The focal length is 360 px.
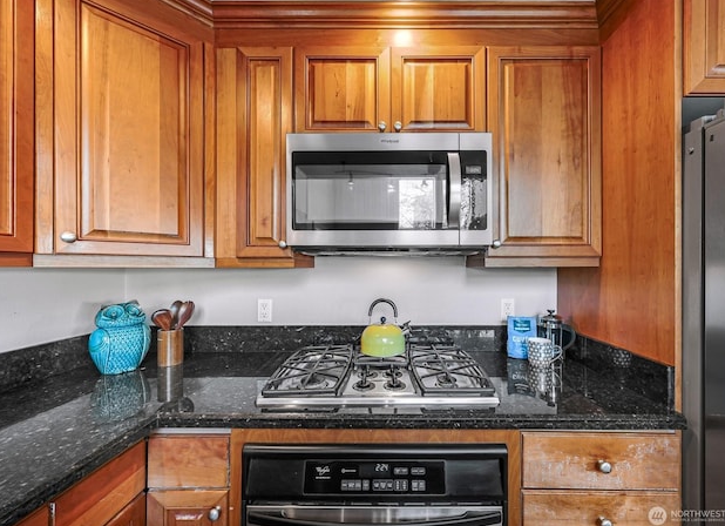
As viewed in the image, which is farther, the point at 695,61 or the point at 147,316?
the point at 147,316

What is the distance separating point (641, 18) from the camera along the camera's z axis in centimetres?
121

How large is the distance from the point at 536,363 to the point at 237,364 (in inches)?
49.2

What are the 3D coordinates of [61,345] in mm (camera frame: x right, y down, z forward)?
(-1222, 336, 1460)

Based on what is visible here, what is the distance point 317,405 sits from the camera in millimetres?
1114

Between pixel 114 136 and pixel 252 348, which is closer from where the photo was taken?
pixel 114 136

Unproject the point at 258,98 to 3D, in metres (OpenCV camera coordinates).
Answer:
(-0.42, -0.67, 1.46)

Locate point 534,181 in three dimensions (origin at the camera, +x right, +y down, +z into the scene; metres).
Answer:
(0.69, -0.33, 1.45)

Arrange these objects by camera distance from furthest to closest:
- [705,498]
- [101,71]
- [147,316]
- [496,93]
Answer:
[147,316]
[496,93]
[101,71]
[705,498]

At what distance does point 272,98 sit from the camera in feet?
4.78

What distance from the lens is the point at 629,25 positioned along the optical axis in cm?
127

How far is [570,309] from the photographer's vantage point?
1665 mm

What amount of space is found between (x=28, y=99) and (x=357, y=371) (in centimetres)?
136

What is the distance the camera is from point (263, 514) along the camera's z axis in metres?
1.04

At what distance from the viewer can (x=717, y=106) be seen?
112 centimetres

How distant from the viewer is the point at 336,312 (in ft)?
5.96

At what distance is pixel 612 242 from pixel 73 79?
1949 millimetres

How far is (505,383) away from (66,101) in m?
1.75

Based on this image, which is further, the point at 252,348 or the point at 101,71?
the point at 252,348

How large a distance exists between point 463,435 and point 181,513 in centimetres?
87

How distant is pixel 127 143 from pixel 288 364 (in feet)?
3.25

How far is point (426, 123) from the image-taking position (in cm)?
145

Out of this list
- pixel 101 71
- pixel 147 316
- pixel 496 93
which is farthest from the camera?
pixel 147 316
